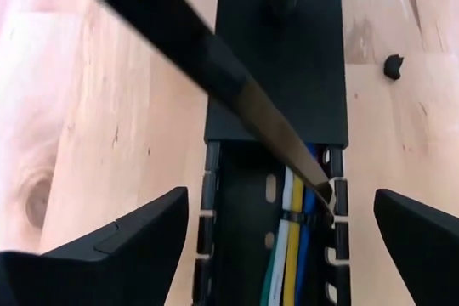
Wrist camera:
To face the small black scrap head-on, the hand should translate 2.5 inches right and 2.1 inches up.
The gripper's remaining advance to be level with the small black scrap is 2.6 inches.
